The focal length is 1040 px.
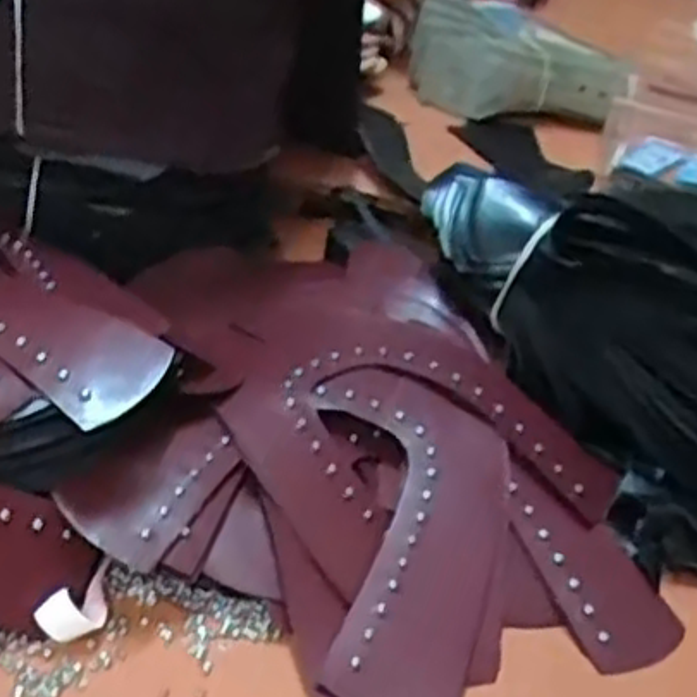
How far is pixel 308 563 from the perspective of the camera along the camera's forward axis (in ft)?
1.78

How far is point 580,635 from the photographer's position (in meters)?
0.56

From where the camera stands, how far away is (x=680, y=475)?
65.4cm

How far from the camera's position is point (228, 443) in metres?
0.58

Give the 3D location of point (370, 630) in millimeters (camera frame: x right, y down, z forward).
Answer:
(11, 141, 518)

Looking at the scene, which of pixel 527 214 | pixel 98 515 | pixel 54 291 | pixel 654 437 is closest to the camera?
pixel 98 515

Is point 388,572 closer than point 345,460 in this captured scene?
Yes

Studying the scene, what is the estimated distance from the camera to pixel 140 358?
1.727 feet

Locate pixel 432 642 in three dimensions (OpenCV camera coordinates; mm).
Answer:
(43, 149, 526)

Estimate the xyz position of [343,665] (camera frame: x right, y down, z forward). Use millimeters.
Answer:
(-3, 154, 504)

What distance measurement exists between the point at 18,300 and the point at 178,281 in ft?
0.40

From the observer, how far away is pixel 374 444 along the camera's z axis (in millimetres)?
624

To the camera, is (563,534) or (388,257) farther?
(388,257)

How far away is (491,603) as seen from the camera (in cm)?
55.5

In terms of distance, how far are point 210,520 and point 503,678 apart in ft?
0.56

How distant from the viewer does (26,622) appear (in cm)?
49.1

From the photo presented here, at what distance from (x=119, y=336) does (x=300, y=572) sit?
154 millimetres

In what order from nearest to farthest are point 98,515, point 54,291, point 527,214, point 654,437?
point 98,515 → point 54,291 → point 654,437 → point 527,214

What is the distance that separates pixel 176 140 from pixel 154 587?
346mm

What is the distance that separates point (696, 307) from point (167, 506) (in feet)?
1.18

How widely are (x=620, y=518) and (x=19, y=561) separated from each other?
33.7 cm

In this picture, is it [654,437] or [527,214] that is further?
[527,214]

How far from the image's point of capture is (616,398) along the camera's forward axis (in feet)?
2.17
